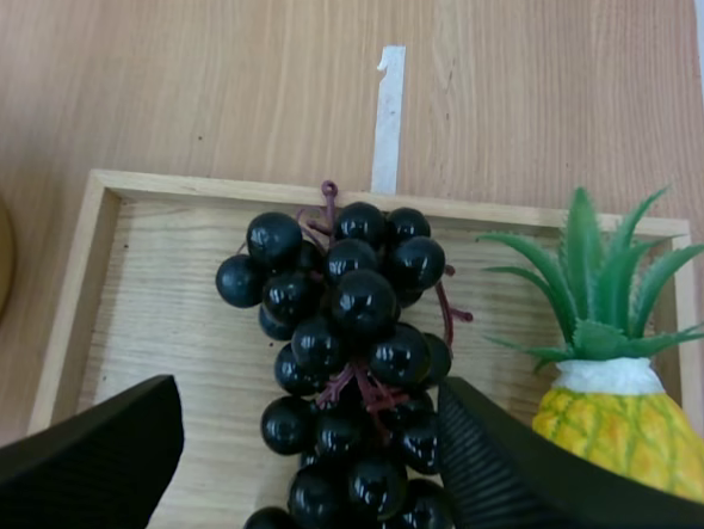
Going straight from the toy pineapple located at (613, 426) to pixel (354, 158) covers 158 mm.
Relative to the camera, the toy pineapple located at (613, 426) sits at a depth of 139 mm.
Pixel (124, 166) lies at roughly 235 mm from the camera.
